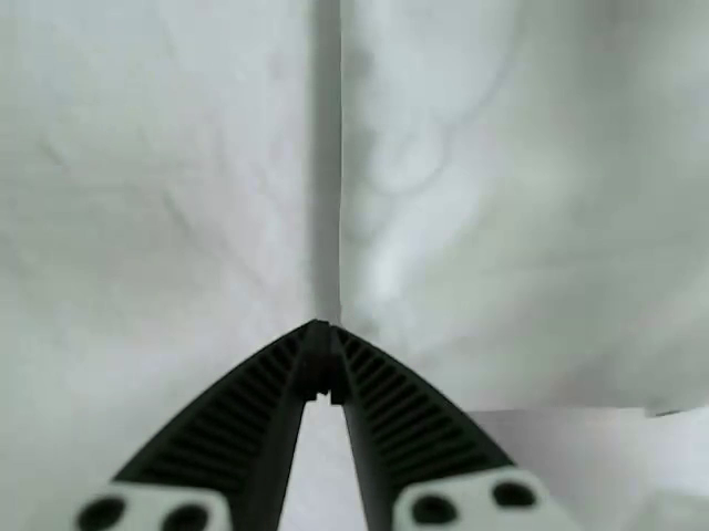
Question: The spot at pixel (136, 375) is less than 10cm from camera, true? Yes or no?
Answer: No

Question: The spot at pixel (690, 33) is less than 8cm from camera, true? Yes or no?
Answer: No

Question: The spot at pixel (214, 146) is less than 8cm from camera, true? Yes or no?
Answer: No

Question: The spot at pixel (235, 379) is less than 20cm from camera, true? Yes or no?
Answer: Yes

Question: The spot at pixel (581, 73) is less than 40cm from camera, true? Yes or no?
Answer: Yes

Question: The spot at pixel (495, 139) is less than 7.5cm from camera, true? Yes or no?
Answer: No

